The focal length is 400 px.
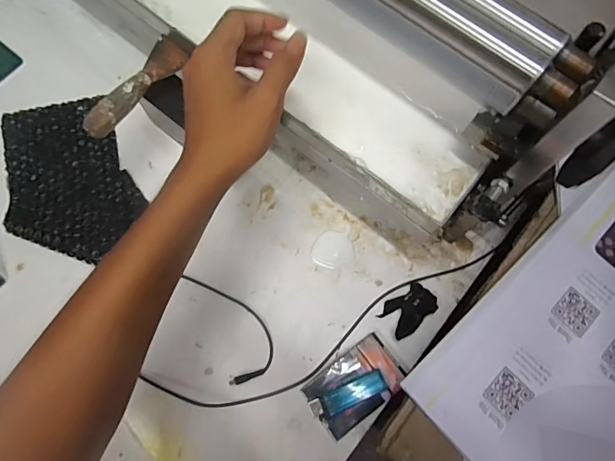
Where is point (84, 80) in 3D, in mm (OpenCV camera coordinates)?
(-288, -194, 525)

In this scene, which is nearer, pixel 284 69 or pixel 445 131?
pixel 284 69

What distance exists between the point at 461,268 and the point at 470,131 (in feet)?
0.57

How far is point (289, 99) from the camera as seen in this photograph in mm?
387

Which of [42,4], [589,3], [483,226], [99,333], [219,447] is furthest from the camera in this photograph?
[42,4]

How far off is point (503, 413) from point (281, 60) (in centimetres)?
32.4

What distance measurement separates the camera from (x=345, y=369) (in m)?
0.41

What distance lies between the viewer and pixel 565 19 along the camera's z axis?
1.093 ft

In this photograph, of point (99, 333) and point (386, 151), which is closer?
point (99, 333)

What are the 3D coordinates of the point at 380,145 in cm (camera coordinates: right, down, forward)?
(6.9, -8.0, 38.1)

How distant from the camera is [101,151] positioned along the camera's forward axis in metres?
0.49

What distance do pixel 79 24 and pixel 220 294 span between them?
1.380 feet

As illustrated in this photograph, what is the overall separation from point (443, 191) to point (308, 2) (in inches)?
9.46

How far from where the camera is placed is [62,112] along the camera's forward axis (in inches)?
19.88

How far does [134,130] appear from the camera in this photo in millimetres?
500

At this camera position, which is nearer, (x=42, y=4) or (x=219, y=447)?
(x=219, y=447)

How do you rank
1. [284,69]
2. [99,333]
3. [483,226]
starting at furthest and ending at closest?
1. [483,226]
2. [284,69]
3. [99,333]

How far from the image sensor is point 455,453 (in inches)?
12.79

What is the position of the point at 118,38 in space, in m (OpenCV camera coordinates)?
(-0.253, -0.257, 0.546)

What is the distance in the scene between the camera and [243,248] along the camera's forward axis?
465 millimetres

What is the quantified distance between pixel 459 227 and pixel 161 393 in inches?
14.48

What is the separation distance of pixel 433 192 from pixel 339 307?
16.6cm

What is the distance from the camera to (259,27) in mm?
302
